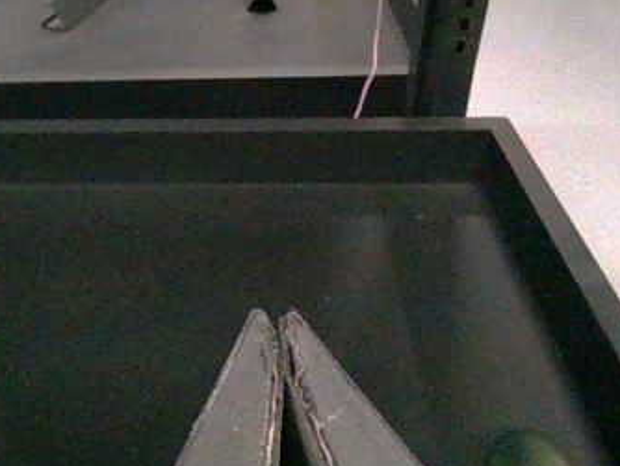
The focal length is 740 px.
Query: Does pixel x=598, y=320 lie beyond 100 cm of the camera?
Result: No
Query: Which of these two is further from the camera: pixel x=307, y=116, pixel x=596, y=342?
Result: Comparing pixel x=307, y=116 with pixel x=596, y=342, the object at greater depth is pixel x=307, y=116.
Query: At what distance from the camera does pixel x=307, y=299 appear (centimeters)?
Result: Pixel x=307, y=299 lies at roughly 69.2 cm from the camera.
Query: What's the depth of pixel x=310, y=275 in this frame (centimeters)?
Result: As far as I can tell, pixel x=310, y=275 is 71.8 cm from the camera.
